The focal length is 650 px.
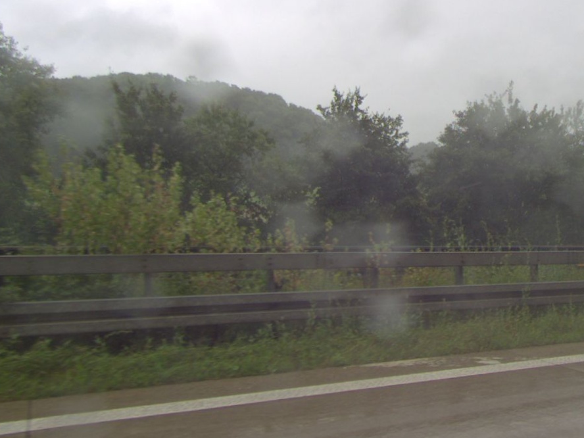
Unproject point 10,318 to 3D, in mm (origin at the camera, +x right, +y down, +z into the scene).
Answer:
(-2497, 868, 6347)

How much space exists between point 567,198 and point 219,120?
22.8 meters

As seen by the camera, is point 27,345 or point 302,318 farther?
point 302,318

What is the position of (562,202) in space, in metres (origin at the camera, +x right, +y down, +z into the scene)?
(17.82, -1.07, 40.51)

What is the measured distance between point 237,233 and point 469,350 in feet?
11.7

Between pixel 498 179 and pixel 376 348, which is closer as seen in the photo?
pixel 376 348

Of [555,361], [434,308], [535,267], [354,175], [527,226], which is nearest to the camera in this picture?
[555,361]

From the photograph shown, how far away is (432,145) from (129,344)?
33.8 metres

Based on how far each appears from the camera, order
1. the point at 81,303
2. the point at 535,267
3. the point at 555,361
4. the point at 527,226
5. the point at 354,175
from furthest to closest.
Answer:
the point at 527,226 > the point at 354,175 > the point at 535,267 > the point at 555,361 > the point at 81,303

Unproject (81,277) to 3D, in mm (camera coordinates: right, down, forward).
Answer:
(-2080, 574, 6987)

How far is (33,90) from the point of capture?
3015cm

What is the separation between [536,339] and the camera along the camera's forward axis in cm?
793

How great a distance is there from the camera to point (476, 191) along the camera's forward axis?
124 ft

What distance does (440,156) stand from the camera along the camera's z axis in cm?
3818

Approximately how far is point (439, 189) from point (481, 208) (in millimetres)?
3057

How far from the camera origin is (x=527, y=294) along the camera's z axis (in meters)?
8.41

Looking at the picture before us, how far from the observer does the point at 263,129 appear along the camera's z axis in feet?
109

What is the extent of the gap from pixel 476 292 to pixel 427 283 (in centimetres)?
67

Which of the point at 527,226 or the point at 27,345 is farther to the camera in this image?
the point at 527,226

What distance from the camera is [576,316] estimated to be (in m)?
8.47

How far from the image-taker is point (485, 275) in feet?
28.8

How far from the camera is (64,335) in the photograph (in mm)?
6511

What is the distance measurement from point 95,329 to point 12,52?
90.7 ft
